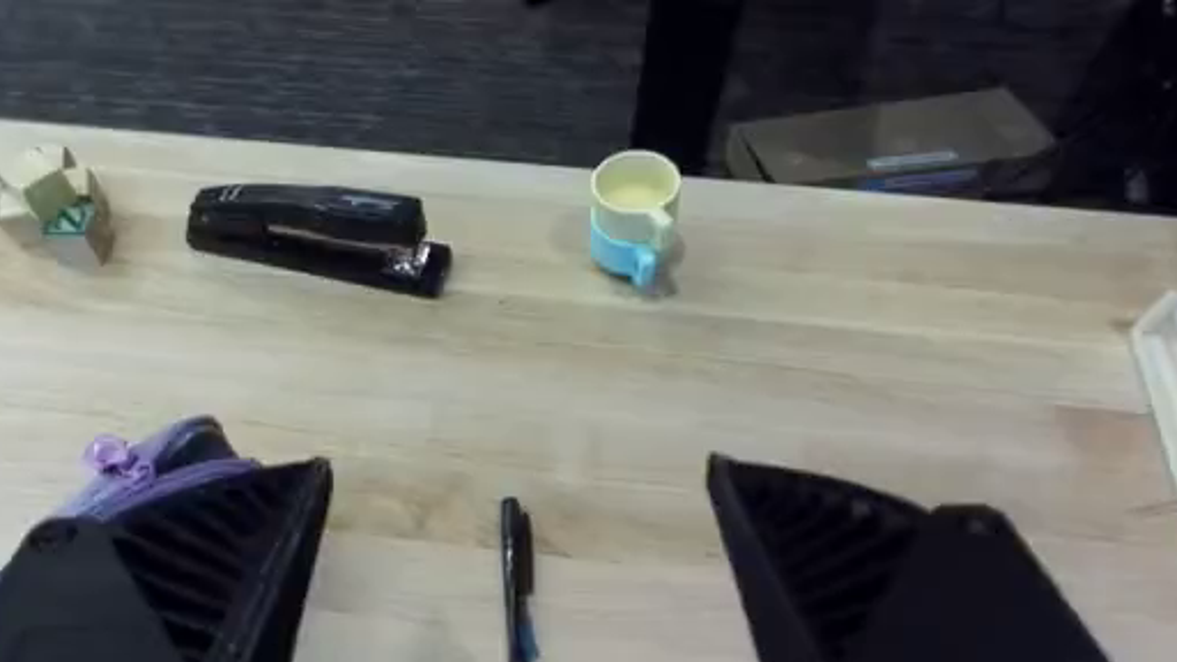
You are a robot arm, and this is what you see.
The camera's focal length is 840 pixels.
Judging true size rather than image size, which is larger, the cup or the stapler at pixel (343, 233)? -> The stapler
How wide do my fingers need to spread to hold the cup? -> Roughly 5.3cm
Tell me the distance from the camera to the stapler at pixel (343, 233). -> Roughly 54.2cm
